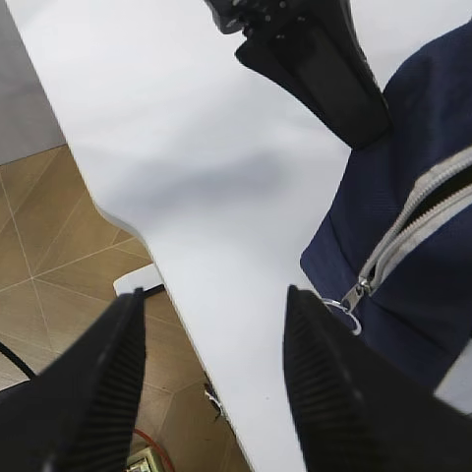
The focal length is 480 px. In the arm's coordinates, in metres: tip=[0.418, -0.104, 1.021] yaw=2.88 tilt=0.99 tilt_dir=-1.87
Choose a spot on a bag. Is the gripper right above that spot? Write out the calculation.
Bag: at (419, 248)
Going straight down, the gripper lands at: (191, 443)
Offset right in the image ~ 0.090 m
Offset up in the image ~ 0.052 m
Image right, in the arm's axes = (cos(yaw), sin(yaw)) = (cos(2.88), sin(2.88)) = (-0.966, 0.259)
Image up, in the arm's axes = (-sin(yaw), cos(yaw)) = (-0.259, -0.966)
Move = offset right * image right + offset up * image up = 0.090 * (-0.966, 0.259) + 0.052 * (-0.259, -0.966) = (-0.100, -0.027) m
Goal = tip + move = (0.418, -0.104) + (-0.100, -0.027) = (0.318, -0.131) m
Length of the move = sqrt((-0.100)**2 + (-0.027)**2) = 0.104 m
Lined up (within 0.02 m)? 0.104 >= 0.02, so no
